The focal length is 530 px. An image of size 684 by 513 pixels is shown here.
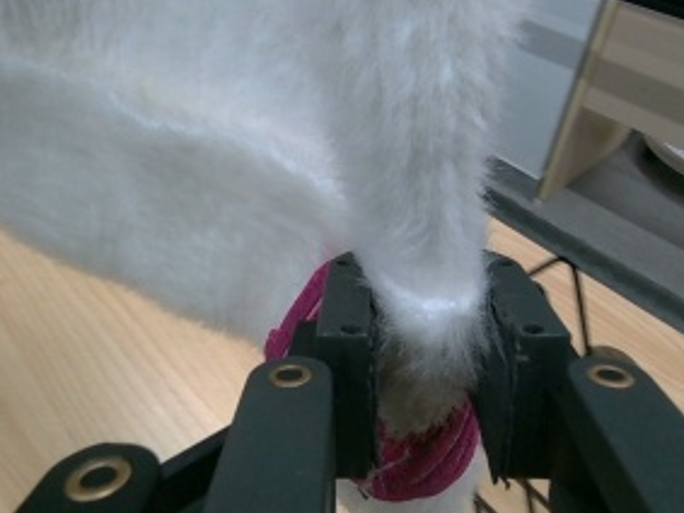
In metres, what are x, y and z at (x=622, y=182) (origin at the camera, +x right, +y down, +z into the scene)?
(0.909, -0.239, 1.641)

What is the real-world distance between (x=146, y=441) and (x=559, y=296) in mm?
348

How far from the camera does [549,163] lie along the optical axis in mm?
1479

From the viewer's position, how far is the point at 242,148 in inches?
5.00

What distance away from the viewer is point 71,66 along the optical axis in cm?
14.5

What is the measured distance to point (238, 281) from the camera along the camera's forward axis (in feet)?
0.525

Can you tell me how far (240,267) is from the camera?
15.5 centimetres

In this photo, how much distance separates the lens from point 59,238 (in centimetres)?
17.9

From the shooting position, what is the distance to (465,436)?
10.2 centimetres

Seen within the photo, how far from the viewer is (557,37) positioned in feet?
4.268

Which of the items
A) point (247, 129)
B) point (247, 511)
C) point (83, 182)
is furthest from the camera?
point (83, 182)

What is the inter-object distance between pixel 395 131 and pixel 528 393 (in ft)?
0.143

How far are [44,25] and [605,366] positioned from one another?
0.513 feet

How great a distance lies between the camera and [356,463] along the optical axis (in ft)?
0.268

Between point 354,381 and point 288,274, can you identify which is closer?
point 354,381

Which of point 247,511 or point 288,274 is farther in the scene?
point 288,274

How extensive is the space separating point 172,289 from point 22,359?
0.284 m

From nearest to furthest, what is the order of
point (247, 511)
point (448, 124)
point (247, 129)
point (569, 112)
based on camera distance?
point (247, 511)
point (448, 124)
point (247, 129)
point (569, 112)

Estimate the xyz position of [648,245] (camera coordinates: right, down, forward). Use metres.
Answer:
(0.860, -0.030, 1.412)

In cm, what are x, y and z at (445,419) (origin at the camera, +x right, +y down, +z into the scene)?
(2.0, 3.1, 9.9)

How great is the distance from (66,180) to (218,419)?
9.13 inches

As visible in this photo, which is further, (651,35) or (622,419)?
(651,35)

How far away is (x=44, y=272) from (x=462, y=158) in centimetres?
45.9
